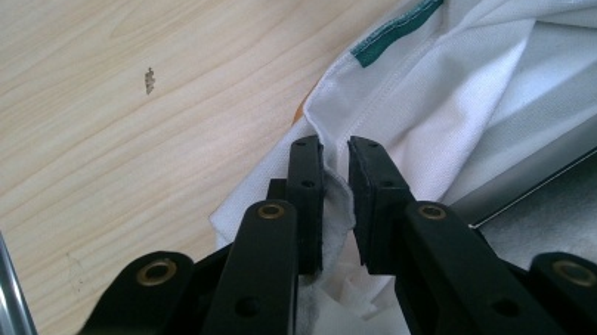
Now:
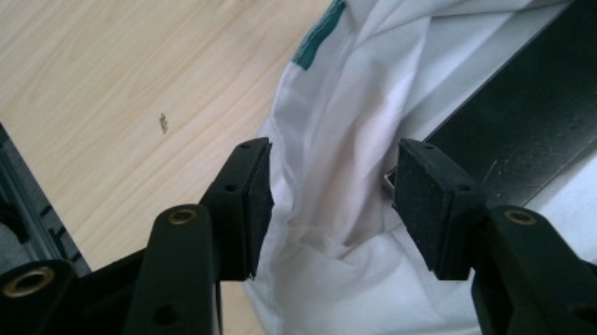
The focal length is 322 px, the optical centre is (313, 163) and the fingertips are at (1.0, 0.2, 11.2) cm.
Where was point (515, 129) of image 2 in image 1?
out of view
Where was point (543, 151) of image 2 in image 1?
out of view
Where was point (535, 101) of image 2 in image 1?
out of view
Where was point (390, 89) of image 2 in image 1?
[470, 99]
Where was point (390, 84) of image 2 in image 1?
[469, 93]
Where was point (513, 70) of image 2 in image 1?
out of view
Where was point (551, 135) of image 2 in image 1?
out of view
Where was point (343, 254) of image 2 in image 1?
[369, 314]
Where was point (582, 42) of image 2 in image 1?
out of view
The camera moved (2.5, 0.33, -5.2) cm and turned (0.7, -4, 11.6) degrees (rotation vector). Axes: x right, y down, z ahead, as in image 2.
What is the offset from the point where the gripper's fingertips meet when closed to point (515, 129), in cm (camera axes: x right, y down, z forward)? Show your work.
Same point in image 1: out of view, so can't triangulate
Estimated depth ≈ 13.8 cm
Right of the camera = (x - centre x) · depth / focal length = (515 - 313) · 13.8 / 322 = 8.7 cm
Down from the camera = (y - centre y) · depth / focal length = (129 - 163) · 13.8 / 322 = -1.5 cm
From the fingertips = (right, down, depth) - fingertips = (8.7, -1.5, 13.8) - (1.0, 0.2, 11.2) = (7.7, -1.7, 2.6) cm
Would closing now pinch that exact spot? no
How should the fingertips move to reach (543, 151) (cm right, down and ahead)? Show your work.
Same point in image 1: out of view, so can't triangulate
Estimated depth ≈ 13.5 cm
Right of the camera = (x - centre x) · depth / focal length = (543 - 313) · 13.5 / 322 = 9.6 cm
Down from the camera = (y - centre y) · depth / focal length = (151 - 163) · 13.5 / 322 = -0.5 cm
From the fingertips = (right, down, depth) - fingertips = (9.6, -0.5, 13.5) - (1.0, 0.2, 11.2) = (8.6, -0.7, 2.3) cm
Would closing now pinch that exact spot? no
